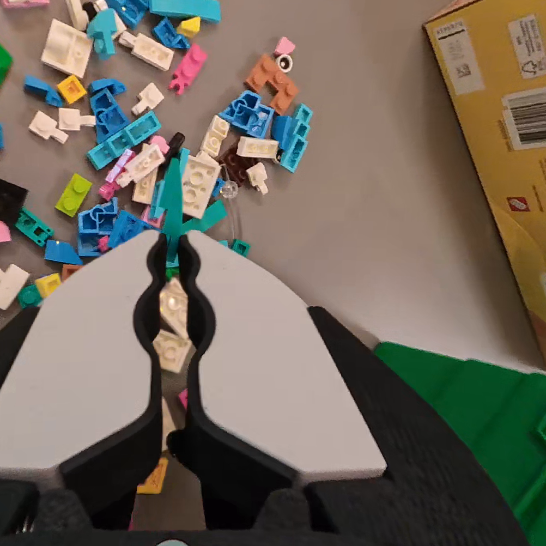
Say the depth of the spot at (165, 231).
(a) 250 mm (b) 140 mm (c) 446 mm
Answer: b
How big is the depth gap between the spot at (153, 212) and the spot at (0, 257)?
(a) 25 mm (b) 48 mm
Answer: a
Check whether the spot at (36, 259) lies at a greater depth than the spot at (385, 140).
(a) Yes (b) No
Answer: b
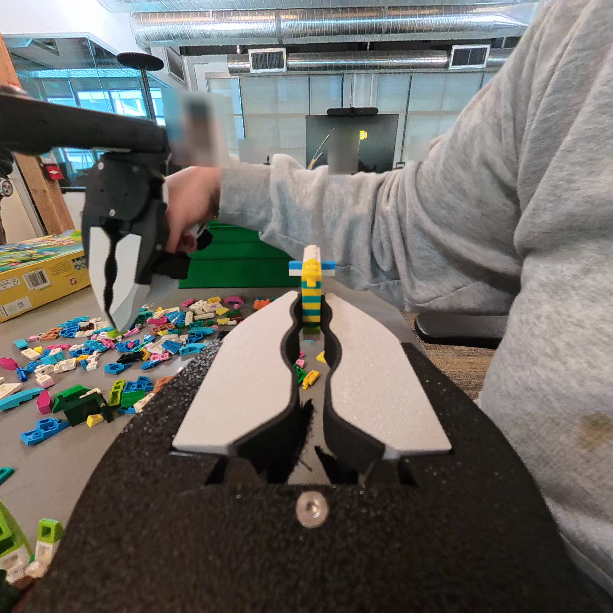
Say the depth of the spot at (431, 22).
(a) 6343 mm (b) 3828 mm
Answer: b
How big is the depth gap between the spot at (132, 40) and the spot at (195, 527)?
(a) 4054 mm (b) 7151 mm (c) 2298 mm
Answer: a
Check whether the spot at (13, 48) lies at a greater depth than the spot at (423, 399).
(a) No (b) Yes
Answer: b
